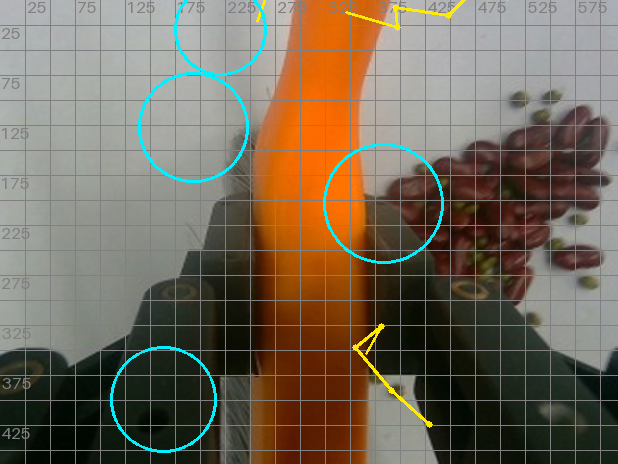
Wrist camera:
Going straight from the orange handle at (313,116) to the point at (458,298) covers 3.8 centimeters.
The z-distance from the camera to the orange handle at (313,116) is 6.9 centimeters.
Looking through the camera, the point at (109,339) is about 14.2 centimeters away.
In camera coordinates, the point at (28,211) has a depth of 13.9 centimeters.
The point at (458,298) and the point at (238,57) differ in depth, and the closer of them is the point at (458,298).
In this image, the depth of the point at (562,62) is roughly 15.7 centimeters.
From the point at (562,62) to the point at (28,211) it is 19.7 centimeters.
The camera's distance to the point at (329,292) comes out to 7.7 centimeters.
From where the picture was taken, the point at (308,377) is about 7.7 centimeters away.
